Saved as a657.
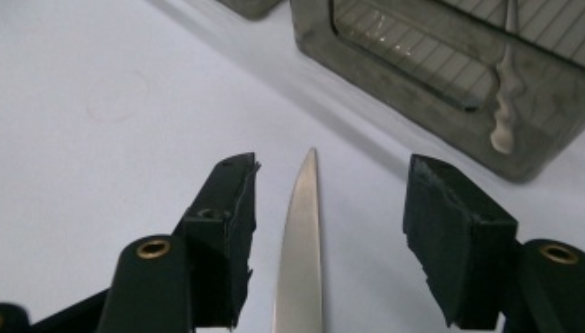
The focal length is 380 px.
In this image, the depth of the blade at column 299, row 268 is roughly 17.4 cm.
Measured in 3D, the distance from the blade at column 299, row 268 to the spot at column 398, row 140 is 8.1 cm.
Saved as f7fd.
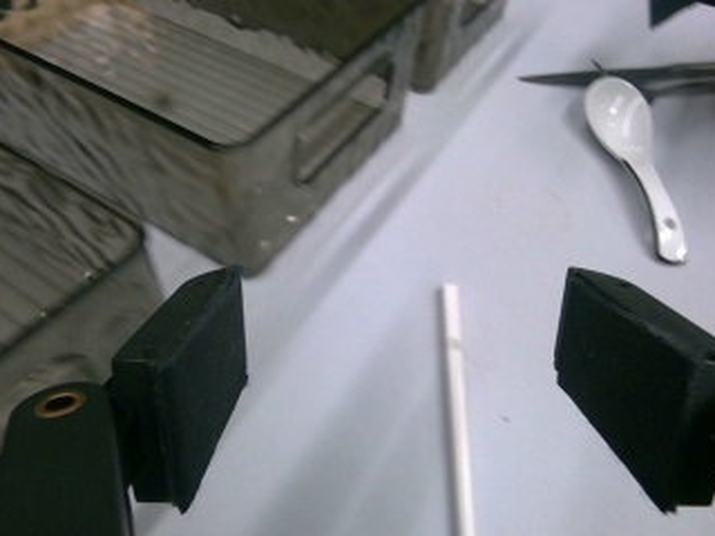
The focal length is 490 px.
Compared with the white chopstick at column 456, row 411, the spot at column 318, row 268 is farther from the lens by 3.7 cm.
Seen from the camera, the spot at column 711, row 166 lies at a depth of 29.4 cm.
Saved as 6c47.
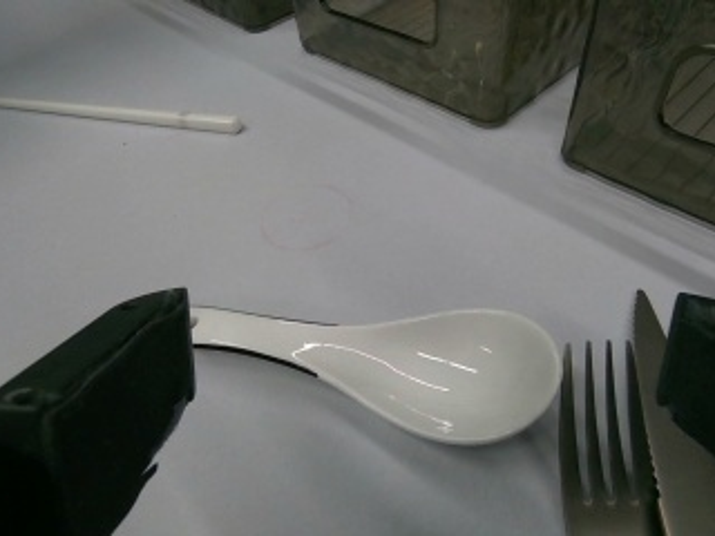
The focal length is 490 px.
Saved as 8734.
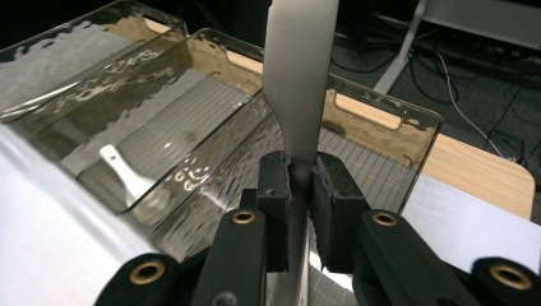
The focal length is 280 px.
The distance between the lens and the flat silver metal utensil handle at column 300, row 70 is 8.2 cm.
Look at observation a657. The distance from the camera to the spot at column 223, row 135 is 21.0 cm.
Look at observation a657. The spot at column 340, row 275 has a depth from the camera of 17.0 cm.
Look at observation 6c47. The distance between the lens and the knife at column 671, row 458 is 12.1 cm.
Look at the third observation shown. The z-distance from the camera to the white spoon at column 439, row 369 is 14.5 cm.
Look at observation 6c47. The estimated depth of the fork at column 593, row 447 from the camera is 12.8 cm.
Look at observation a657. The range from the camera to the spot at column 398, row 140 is 19.6 cm.
